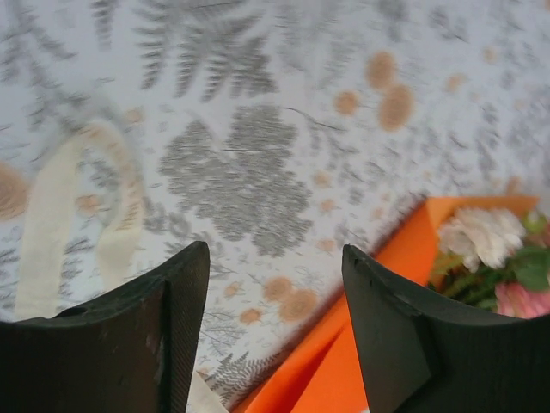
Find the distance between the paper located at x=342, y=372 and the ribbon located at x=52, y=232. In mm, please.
about 325 mm

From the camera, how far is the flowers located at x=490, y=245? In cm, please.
about 37.8 cm

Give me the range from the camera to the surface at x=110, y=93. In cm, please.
about 20.0 cm

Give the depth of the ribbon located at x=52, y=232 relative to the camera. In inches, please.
about 8.8 in

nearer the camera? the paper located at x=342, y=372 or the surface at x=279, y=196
the surface at x=279, y=196

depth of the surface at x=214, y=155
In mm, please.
about 246 mm

